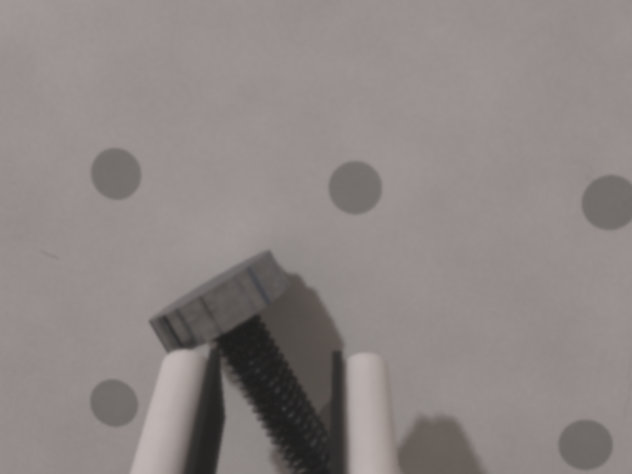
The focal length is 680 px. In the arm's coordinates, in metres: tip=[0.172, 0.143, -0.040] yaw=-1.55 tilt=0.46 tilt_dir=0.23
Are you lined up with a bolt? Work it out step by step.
Bolt: pixel (252, 356)
Where the gripper would land: (296, 342)
Offset right in the image ≈ -0.005 m
Offset up in the image ≈ 0.002 m
Image right, in the arm's axes = (cos(yaw), sin(yaw)) = (cos(-1.55), sin(-1.55)) = (0.021, -1.000)
Image up, in the arm's axes = (-sin(yaw), cos(yaw)) = (1.000, 0.021)
Move = offset right * image right + offset up * image up = -0.005 * (0.021, -1.000) + 0.002 * (1.000, 0.021) = (0.002, 0.005) m
Goal = tip + move = (0.172, 0.143) + (0.002, 0.005) = (0.174, 0.148) m
Length of the move = sqrt(0.002^2 + 0.005^2) = 0.005 m
Lined up (within 0.02 m)? 0.005 < 0.02, so yes
